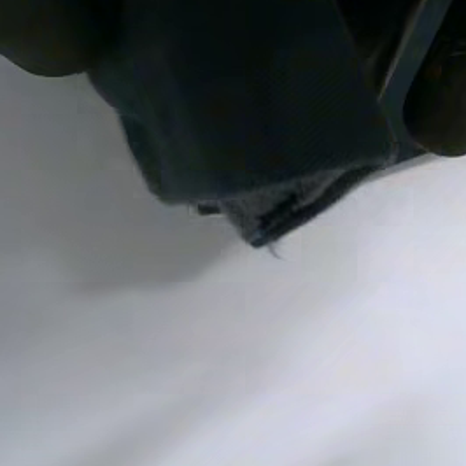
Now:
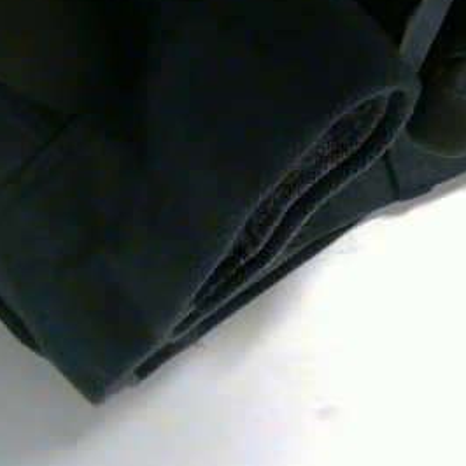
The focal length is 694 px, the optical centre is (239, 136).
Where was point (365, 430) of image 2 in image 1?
[272, 378]
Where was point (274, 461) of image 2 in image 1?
[174, 384]
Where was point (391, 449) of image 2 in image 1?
[291, 401]
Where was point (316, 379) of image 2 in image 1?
[240, 321]
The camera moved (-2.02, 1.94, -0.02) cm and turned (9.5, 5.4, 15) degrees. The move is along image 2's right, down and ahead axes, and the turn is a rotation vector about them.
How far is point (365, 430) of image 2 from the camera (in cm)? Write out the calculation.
Match in image 1: (272, 378)
Lens distortion: small
Corrected for the turn = (272, 378) rotated by (-9.5, -5.4, -15) degrees = (289, 504)
Shift in x = 289 − 365 = -76 px
Pixels from centre = 289 − 239 = 50 px
Depth = (focal length × move right − pixels from centre × move ahead) ÷ shift = (694 × (-2.02) − 50 × (-0.02)) ÷ (-76) = (-1401.88 − (-1)) ÷ (-76) = -1400.88 ÷ (-76) = 18.4 cm
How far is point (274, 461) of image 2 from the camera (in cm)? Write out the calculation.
Match in image 1: (174, 384)
Lens distortion: small
Corrected for the turn = (174, 384) rotated by (-9.5, -5.4, -15) degrees = (189, 544)
Shift in x = 189 − 274 = -85 px
Pixels from centre = 189 − 239 = -50 px
Depth = (focal length × move right − pixels from centre × move ahead) ÷ shift = (694 × (-2.02) − (-50) × (-0.02)) ÷ (-85) = (-1401.88 − 1) ÷ (-85) = -1402.88 ÷ (-85) = 16.5 cm
